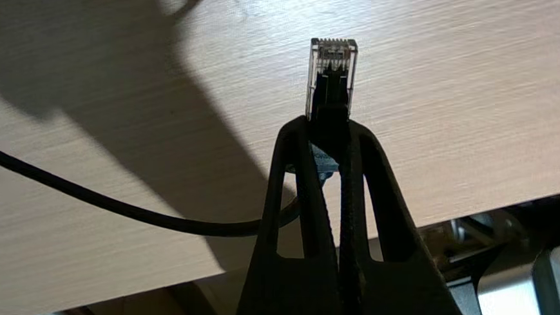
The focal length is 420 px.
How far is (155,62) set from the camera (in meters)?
0.249

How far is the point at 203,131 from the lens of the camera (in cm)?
27.7

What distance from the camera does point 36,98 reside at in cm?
25.7

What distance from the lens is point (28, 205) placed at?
288mm

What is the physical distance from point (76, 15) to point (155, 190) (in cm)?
12.7

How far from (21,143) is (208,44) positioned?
0.140m

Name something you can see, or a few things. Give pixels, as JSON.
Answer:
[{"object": "ethernet cable", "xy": [331, 75]}]

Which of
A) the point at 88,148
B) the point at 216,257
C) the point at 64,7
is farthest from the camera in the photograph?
the point at 216,257

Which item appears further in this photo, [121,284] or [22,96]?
[121,284]

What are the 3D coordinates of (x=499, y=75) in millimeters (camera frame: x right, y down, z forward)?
(138, -52, 260)

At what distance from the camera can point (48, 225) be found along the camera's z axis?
30.0cm

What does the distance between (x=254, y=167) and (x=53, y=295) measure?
0.208 metres

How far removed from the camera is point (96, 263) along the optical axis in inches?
12.98

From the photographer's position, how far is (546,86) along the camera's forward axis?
0.268m

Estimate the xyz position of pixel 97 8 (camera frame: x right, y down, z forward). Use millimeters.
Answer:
(-100, -81, 229)

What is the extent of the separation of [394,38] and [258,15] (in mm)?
81

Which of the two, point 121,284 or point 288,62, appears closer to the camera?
point 288,62

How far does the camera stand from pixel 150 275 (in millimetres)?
345
